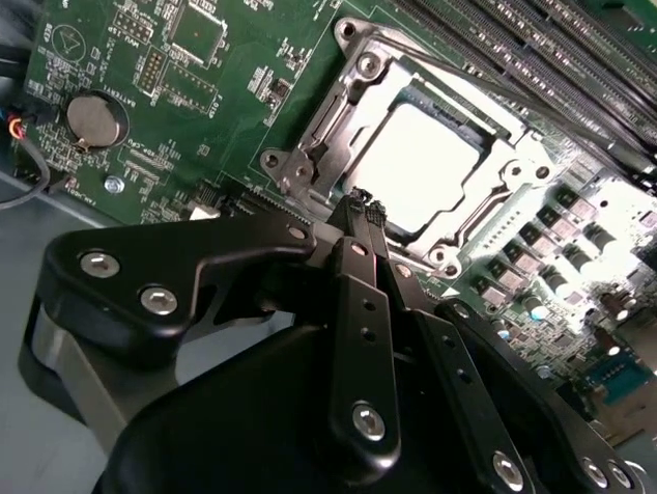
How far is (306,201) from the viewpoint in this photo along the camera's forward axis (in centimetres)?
17.3

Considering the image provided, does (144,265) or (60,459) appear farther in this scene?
(60,459)

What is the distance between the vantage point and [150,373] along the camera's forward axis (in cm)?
7.0

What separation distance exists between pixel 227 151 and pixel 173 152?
23 mm

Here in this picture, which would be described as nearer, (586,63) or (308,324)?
(308,324)

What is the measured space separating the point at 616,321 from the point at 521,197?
0.088m

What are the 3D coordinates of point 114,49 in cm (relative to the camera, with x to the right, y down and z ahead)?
(-7.9, -7.3, 14.9)

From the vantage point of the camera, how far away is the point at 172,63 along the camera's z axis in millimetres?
151

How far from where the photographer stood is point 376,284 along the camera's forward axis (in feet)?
0.361

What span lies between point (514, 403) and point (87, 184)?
0.180m

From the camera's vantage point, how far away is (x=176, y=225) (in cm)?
9.1

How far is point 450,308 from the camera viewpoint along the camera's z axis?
118 mm

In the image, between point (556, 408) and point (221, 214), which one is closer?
point (556, 408)

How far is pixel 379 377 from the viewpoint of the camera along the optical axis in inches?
2.87

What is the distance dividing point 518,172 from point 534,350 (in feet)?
0.335

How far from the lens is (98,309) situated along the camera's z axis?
0.066 meters

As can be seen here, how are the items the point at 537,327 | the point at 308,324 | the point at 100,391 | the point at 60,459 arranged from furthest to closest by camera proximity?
the point at 60,459, the point at 537,327, the point at 308,324, the point at 100,391

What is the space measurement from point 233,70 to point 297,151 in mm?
38

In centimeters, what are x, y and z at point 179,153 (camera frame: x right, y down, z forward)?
(-6.1, -3.9, 16.7)

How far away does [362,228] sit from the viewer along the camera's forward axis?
0.138 metres

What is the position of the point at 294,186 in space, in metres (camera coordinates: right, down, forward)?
(-0.014, -0.025, 0.169)

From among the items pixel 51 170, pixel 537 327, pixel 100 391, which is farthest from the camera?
pixel 537 327

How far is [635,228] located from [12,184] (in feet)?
0.870
